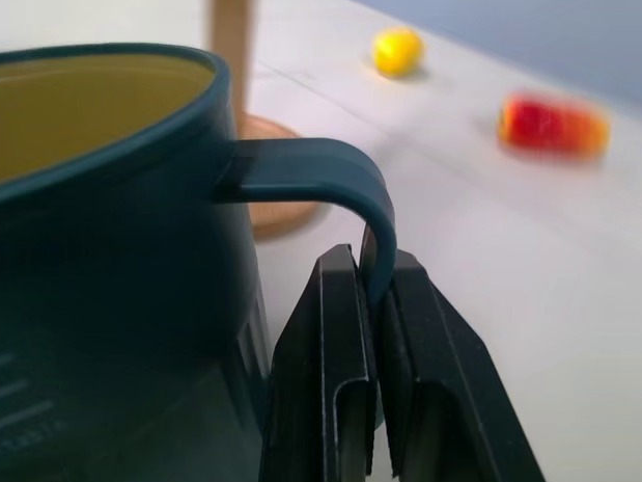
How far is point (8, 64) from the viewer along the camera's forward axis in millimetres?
94

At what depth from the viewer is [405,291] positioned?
70 mm

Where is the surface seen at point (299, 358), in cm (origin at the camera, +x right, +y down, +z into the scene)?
(-0.3, 1.8, 6.2)

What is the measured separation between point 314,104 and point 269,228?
206mm

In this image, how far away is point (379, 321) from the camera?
0.073m

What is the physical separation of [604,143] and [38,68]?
1.352 feet

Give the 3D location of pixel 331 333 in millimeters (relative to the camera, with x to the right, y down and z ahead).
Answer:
(2, 14, 64)

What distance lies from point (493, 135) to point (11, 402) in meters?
0.392

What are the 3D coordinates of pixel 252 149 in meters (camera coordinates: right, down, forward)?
(-0.013, -0.017, 0.075)

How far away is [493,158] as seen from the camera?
1.126 ft

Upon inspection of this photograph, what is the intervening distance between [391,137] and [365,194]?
0.299 metres

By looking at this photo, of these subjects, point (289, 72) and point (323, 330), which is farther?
point (289, 72)

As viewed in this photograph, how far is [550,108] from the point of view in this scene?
1.121 ft

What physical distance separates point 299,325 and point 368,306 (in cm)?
1.3

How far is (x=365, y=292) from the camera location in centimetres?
7.3

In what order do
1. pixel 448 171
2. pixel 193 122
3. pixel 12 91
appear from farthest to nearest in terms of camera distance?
pixel 448 171 → pixel 12 91 → pixel 193 122

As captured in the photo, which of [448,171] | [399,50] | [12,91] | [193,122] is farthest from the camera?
[399,50]

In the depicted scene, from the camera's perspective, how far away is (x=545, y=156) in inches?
13.90

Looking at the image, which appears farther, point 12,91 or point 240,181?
point 12,91

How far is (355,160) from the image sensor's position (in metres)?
0.071

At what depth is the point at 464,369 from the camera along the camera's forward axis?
6.0 centimetres
